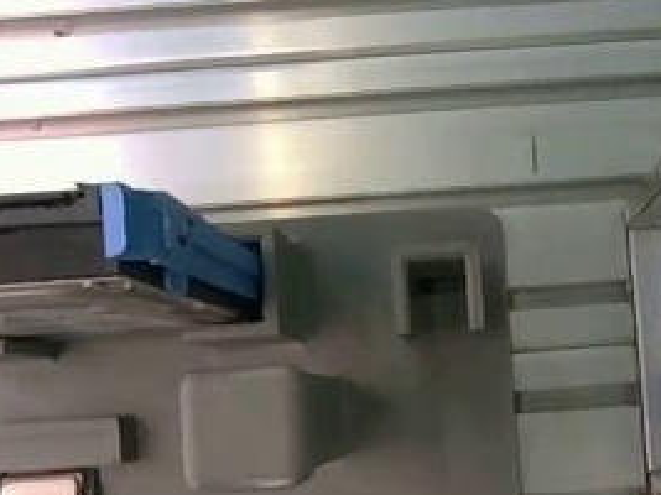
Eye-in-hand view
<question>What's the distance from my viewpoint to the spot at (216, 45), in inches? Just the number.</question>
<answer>15.9</answer>
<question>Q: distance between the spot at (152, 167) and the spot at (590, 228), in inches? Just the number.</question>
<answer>6.7</answer>
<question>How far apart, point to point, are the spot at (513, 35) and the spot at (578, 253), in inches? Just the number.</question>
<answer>3.5</answer>
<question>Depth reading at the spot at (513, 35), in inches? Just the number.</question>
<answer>15.2</answer>
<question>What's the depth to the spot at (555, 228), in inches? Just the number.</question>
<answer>14.7</answer>
